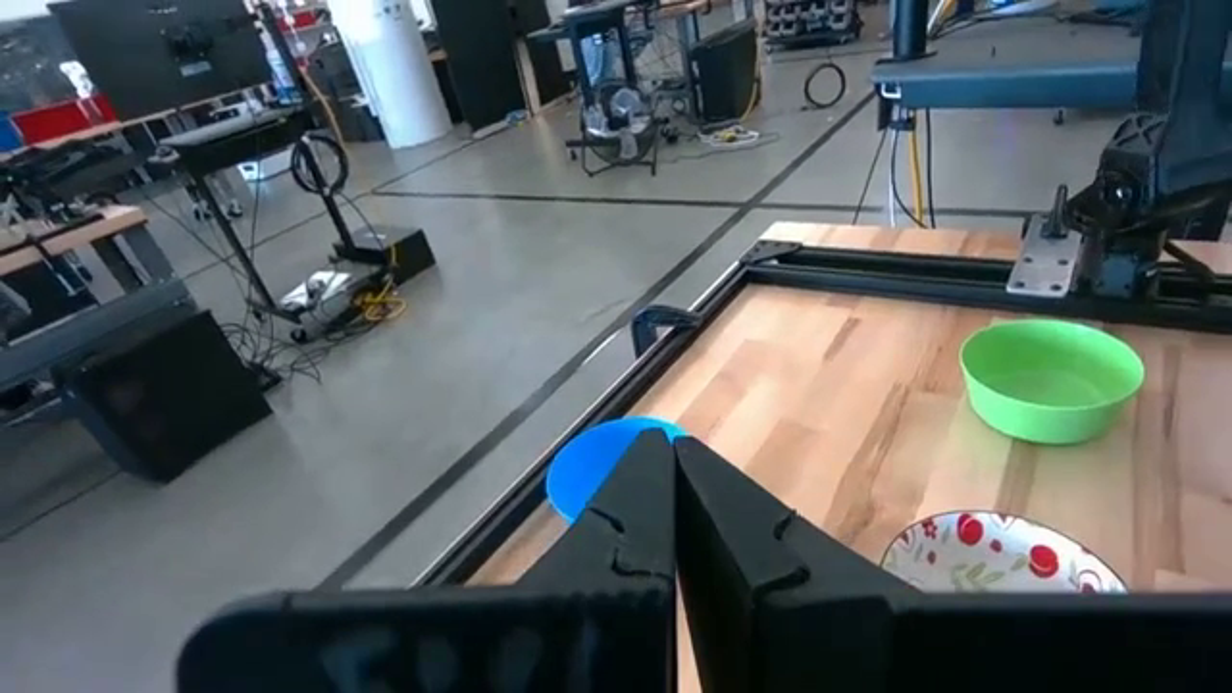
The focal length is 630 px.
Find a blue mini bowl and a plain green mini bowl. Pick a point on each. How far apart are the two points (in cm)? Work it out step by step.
Blue mini bowl: pixel (584, 462), depth ≈ 51.7 cm
Plain green mini bowl: pixel (1053, 374), depth ≈ 52.3 cm
Offset in the image plane ≈ 40.4 cm
Depth offset = 52.3 - 51.7 = 0.6 cm
Distance = sqrt(offset in the image plane^2 + depth offset^2) = sqrt(40.4^2 + 0.6^2) = 40.4 cm
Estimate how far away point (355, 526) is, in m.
1.88
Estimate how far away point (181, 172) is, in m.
2.81
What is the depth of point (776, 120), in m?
4.62
